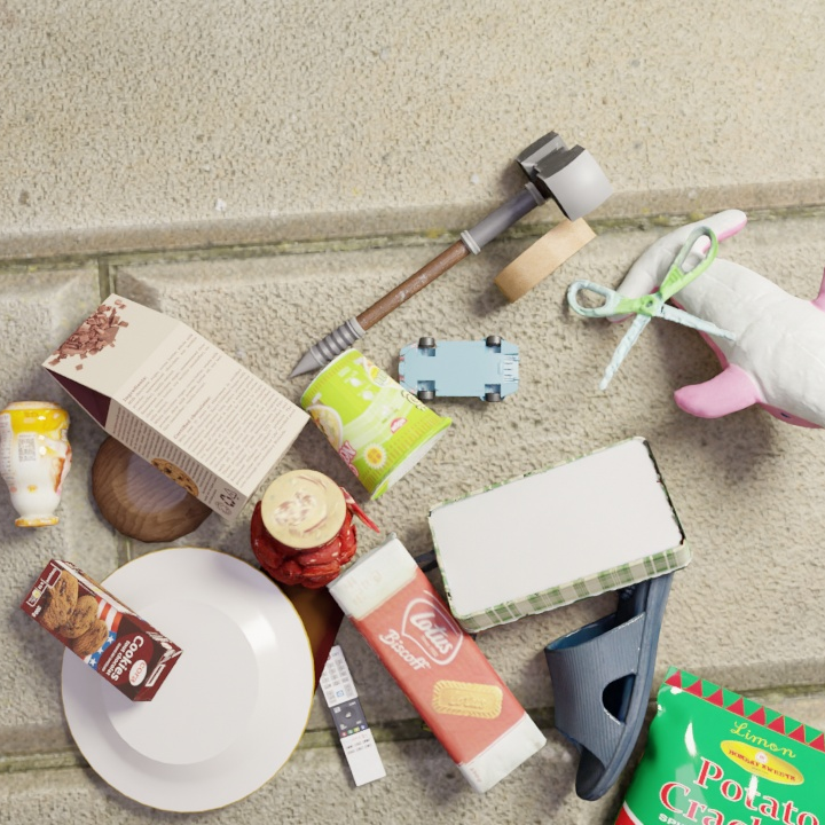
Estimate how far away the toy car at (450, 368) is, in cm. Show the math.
Edge pixels: (397, 368), (518, 368)
Physical span: about 11.1 cm
Span in the image = 518 - 397 = 121 px
Focal length: about 1050 px
Depth = focal length * physical span / span in the image = 1050 * 11.1 / 121 = 96.3 cm
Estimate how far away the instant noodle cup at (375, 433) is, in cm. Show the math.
Edge pixels: (324, 367), (415, 465)
Physical span: about 11.7 cm
Span in the image = sqrt((415 - 324)^2 + (465 - 367)^2) = 134 px
Depth = focal length * physical span / span in the image = 1050 * 11.7 / 134 = 91.7 cm
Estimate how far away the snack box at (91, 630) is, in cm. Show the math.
Edge pixels: (36, 579), (164, 679)
Physical span: about 14.0 cm
Span in the image = sqrt((164 - 36)^2 + (679 - 579)^2) = 162 px
Depth = focal length * physical span / span in the image = 1050 * 14.0 / 162 = 90.7 cm
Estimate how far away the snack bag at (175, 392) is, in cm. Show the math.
Edge pixels: (76, 328), (270, 470)
Physical span: about 20.7 cm
Span in the image = sqrt((270 - 76)^2 + (470 - 328)^2) = 240 px
Depth = focal length * physical span / span in the image = 1050 * 20.7 / 240 = 90.6 cm
